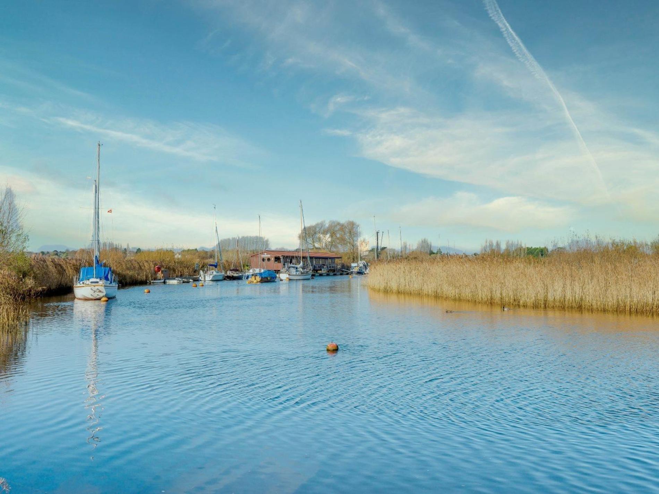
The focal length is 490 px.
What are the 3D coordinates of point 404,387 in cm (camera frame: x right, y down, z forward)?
(169, 317, 1107)

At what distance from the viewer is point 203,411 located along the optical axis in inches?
367

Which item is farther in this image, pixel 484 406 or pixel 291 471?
pixel 484 406

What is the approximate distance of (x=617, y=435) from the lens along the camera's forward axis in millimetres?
7797

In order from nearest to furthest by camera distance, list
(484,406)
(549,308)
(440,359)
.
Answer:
(484,406) → (440,359) → (549,308)

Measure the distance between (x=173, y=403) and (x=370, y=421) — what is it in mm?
4004

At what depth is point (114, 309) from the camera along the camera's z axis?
3122cm

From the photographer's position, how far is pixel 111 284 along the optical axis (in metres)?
38.0

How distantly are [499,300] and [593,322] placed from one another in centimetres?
810

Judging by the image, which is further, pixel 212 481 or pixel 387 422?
pixel 387 422

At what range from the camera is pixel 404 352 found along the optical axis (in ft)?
50.2

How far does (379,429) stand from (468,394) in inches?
116

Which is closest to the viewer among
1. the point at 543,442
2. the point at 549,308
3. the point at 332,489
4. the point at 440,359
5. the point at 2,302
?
the point at 332,489

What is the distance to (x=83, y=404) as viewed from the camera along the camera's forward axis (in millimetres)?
9781

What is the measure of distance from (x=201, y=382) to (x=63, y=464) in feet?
15.4

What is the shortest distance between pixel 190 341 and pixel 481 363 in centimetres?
1037

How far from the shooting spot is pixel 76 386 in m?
11.2

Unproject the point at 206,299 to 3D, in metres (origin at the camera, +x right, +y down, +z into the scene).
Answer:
(-10.28, 4.39, 41.06)

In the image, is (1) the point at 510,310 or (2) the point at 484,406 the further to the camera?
(1) the point at 510,310

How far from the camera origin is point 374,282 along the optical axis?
45.9 m

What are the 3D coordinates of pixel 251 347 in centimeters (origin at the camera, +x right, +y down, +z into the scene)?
(-262, 339, 1653)

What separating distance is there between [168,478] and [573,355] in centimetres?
1195

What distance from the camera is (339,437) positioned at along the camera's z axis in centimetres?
784
